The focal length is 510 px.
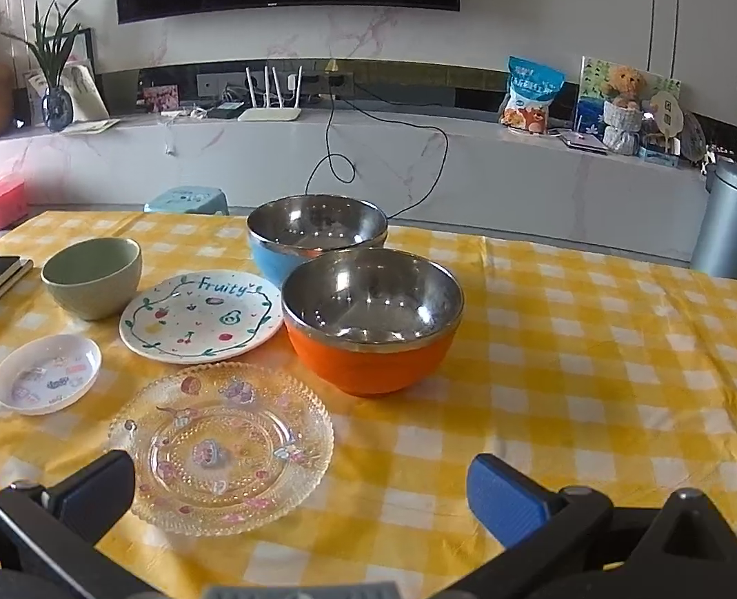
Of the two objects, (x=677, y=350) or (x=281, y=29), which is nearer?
(x=677, y=350)

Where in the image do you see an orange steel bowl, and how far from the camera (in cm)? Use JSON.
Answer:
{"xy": [371, 321], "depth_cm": 37.7}

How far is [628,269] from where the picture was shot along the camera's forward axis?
55.5cm

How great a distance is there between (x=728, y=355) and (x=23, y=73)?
2.43m

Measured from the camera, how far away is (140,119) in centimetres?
165.6

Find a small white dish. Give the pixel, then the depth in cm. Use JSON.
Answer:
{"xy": [47, 374], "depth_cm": 34.7}

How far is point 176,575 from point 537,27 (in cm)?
173.9

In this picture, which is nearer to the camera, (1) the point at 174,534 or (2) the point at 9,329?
(1) the point at 174,534

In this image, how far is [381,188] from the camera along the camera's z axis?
1568 millimetres

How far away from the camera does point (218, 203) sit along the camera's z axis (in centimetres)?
137.5

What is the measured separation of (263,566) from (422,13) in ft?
5.47

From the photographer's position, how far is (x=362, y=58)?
1.61 meters

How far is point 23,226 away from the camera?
2.001 feet

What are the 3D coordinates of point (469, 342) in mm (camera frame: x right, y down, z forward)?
(83, 35, 417)

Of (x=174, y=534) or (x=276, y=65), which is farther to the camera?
(x=276, y=65)

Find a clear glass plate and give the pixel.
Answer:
(223, 447)

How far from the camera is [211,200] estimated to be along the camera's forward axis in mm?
1348

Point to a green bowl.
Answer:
[92,276]

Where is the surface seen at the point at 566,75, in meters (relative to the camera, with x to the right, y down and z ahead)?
(0.677, -0.749, 1.529)

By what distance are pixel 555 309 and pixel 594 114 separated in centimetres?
138.8

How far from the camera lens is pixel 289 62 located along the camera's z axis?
1633mm

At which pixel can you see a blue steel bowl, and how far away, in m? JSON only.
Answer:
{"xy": [316, 235], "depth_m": 0.479}
